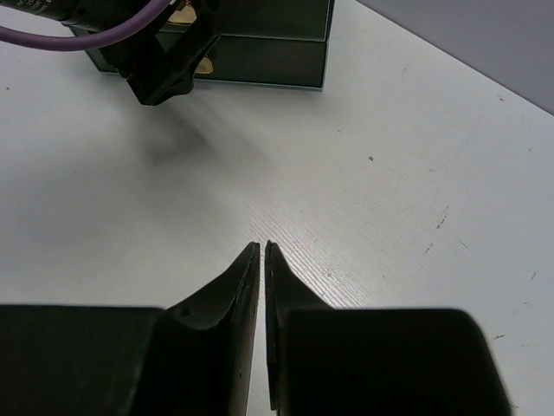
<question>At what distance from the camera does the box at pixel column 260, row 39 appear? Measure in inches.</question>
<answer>15.9 in</answer>
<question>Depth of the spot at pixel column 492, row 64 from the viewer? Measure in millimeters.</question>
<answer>452 mm</answer>
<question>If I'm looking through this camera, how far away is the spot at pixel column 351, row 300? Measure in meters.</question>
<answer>0.353 m</answer>
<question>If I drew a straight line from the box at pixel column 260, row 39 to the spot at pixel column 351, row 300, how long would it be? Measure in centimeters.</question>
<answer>31.8 cm</answer>
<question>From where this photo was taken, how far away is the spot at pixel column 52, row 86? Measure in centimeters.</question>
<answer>49.2 cm</answer>
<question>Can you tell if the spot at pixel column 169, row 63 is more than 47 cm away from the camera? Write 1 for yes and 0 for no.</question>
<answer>0</answer>
